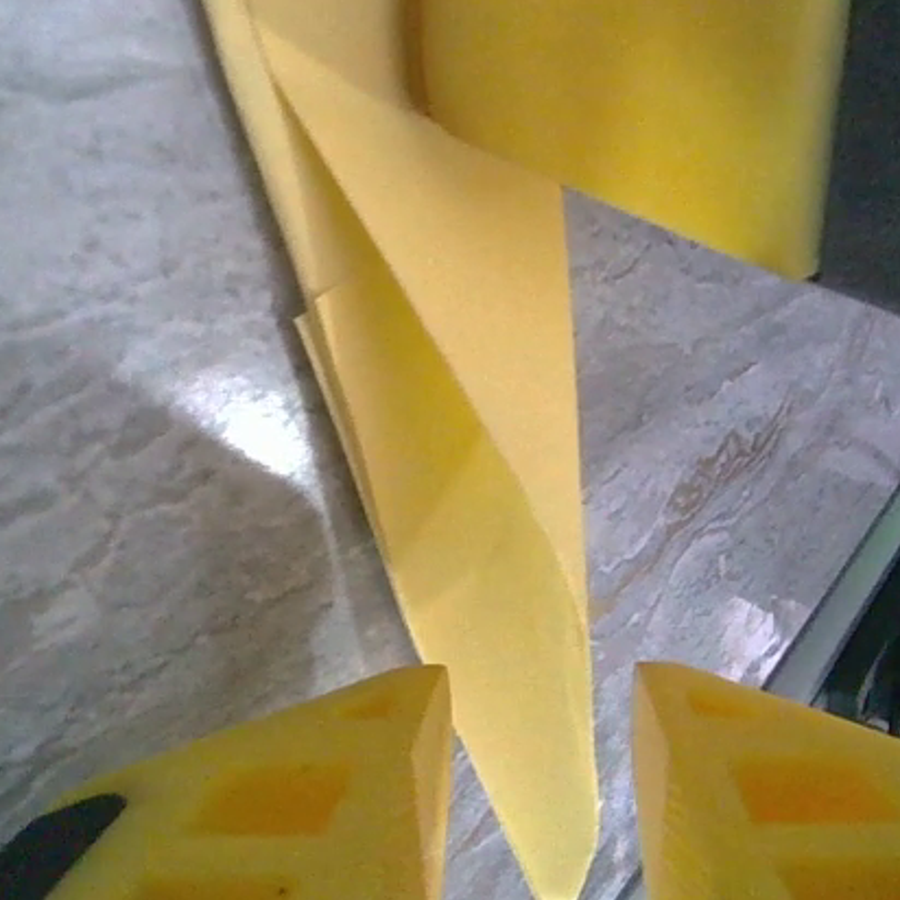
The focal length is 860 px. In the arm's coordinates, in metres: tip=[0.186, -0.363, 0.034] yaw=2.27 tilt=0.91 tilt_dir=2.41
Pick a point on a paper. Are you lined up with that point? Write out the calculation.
Paper: pixel (424, 245)
Spot straight below the gripper: (424, 651)
Error right in the image: about 0.001 m
Error up in the image: about 0.048 m
Image right, in the arm's axes = (cos(yaw), sin(yaw)) = (cos(2.27), sin(2.27)) = (-0.644, 0.765)
Image up, in the arm's axes = (-sin(yaw), cos(yaw)) = (-0.765, -0.644)
Move = error right * image right + error up * image up = 0.001 * (-0.644, 0.765) + 0.048 * (-0.765, -0.644) = (-0.037, -0.030) m
Goal = tip + move = (0.186, -0.363) + (-0.037, -0.030) = (0.149, -0.393) m
Distance to move = sqrt((-0.037)^2 + (-0.030)^2) = 0.048 m
Lined up (within 0.02 m)? 0.048 >= 0.02, so no
